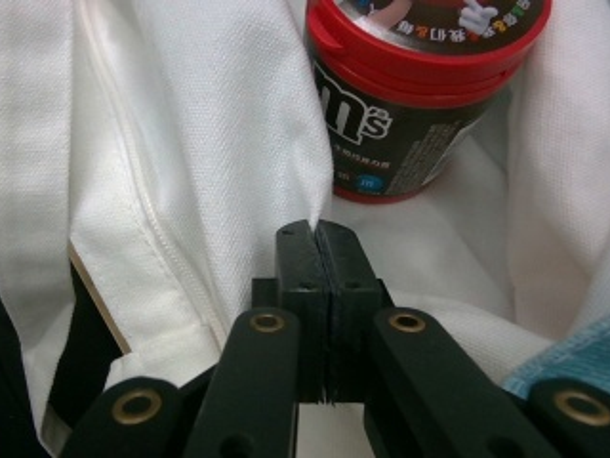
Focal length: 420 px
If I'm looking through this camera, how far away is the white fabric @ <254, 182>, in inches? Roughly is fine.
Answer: The camera is 4 inches from the white fabric @ <254, 182>.
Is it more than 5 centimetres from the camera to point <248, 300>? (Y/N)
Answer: Y.
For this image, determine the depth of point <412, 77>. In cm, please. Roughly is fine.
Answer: Close to 10 centimetres.
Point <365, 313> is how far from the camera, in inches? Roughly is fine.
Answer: The camera is 3 inches from point <365, 313>.
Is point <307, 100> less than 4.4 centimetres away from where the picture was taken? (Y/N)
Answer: N.
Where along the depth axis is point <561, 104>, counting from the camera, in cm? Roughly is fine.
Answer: Estimated at 13 centimetres.
